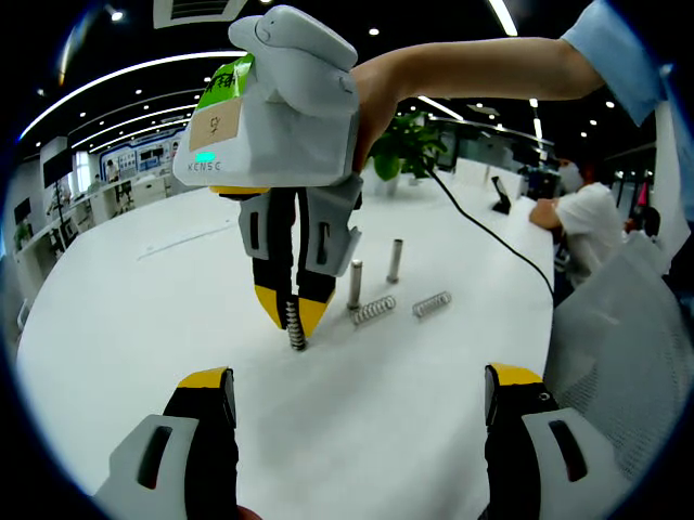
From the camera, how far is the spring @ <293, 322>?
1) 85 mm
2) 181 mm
2) 181 mm
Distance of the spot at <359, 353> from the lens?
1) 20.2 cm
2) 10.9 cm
1) 20.2 cm
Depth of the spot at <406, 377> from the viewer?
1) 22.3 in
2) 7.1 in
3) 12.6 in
2) 7.1 in
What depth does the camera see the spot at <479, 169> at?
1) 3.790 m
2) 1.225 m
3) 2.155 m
2) 1.225 m
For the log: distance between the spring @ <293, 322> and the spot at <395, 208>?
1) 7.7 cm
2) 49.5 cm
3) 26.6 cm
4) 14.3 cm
2) 49.5 cm
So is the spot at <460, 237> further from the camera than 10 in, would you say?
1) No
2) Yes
2) Yes
